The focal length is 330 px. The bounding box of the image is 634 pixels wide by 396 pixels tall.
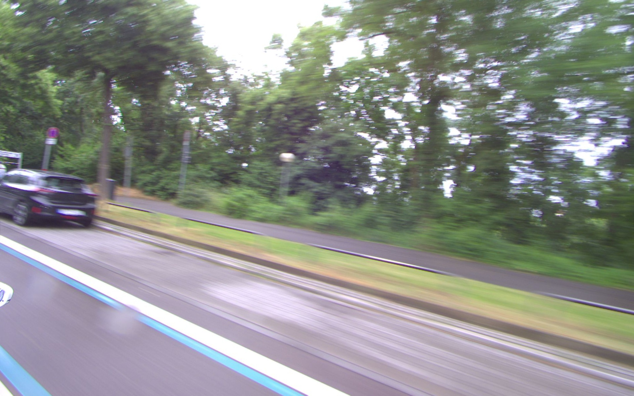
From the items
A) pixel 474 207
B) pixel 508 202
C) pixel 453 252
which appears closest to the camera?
pixel 453 252

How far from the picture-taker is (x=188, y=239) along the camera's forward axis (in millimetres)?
8339

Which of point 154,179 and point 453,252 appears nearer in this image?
point 453,252

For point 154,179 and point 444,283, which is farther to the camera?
point 154,179

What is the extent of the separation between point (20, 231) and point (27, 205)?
2.28ft

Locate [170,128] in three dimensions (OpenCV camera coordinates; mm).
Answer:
(-10620, -5421, 23326)

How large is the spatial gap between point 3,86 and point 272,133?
16012 millimetres

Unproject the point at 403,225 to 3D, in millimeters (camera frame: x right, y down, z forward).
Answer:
(5249, 1133, 20184)

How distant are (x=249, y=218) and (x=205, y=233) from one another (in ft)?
18.8

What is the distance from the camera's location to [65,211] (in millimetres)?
8648

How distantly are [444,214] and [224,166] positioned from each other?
15.2 m

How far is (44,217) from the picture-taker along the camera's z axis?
8.34 metres

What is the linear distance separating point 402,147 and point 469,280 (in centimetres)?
2500

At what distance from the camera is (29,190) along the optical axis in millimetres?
8460

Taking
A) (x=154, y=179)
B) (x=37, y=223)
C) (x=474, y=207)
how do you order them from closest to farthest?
1. (x=37, y=223)
2. (x=474, y=207)
3. (x=154, y=179)

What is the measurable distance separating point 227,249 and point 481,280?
19.6 ft

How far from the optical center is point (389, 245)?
449 inches

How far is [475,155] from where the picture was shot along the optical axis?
21.4m

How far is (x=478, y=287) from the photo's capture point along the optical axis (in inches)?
257

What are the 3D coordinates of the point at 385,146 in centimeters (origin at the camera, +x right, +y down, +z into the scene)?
(767, -662, 3714)

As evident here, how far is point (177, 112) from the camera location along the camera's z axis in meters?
25.8

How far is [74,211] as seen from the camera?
29.0 feet

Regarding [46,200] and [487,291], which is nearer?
[487,291]
